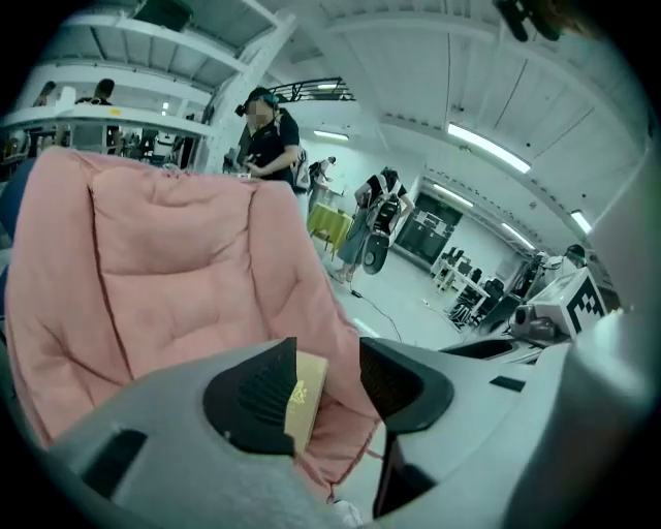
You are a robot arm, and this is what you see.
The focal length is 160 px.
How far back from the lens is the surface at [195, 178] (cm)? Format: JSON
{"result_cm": 25}
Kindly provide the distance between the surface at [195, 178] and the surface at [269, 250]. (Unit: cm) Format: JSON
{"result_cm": 25}
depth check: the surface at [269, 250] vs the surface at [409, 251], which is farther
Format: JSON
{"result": "surface at [409, 251]"}
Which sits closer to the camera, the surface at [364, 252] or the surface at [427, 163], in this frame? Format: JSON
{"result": "surface at [364, 252]"}
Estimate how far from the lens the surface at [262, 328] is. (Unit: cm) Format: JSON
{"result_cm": 38}
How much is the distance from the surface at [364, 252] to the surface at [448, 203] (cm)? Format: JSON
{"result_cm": 537}
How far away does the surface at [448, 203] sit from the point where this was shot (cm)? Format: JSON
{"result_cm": 464}
